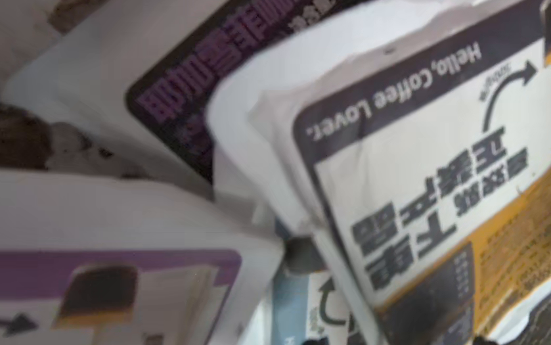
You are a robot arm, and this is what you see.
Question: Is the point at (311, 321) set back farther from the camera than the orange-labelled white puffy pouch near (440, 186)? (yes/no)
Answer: yes

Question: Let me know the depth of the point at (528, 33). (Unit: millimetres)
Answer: ~74 mm

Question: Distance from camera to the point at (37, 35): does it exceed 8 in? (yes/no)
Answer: no

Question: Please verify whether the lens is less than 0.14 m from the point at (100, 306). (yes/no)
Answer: yes

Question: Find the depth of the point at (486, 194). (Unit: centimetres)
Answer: ~8.8 cm

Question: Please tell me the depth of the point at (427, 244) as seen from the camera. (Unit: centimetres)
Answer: ~8.8 cm

